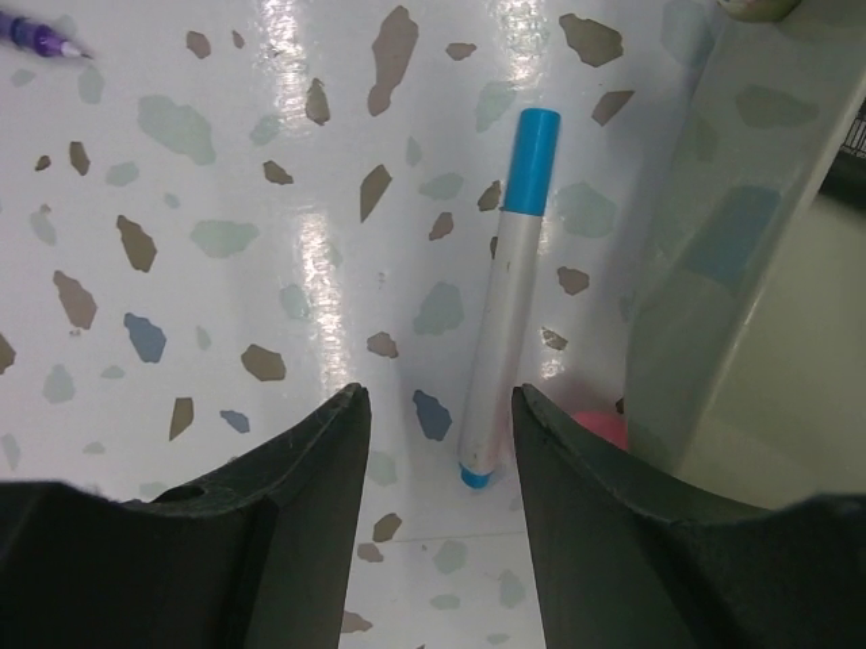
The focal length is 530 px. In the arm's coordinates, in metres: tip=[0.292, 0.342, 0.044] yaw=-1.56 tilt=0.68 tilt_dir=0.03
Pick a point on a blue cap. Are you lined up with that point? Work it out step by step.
Blue cap: pixel (533, 154)
Spot straight below the gripper: (441, 365)
Offset right in the picture ≈ 0.028 m
Offset up in the picture ≈ 0.068 m
Picture right, in the arm's axes = (cos(yaw), sin(yaw)) = (cos(-1.56), sin(-1.56)) = (0.011, -1.000)
Picture up, in the arm's axes = (-sin(yaw), cos(yaw)) = (1.000, 0.011)
Move = offset right × picture right + offset up × picture up = 0.028 × (0.011, -1.000) + 0.068 × (1.000, 0.011) = (0.068, -0.027) m
Goal = tip + move = (0.292, 0.342) + (0.068, -0.027) = (0.360, 0.315) m
Distance to move = √(0.068² + (-0.027)²) = 0.073 m
Lined up (within 0.02 m)? 0.073 ≥ 0.02, so no
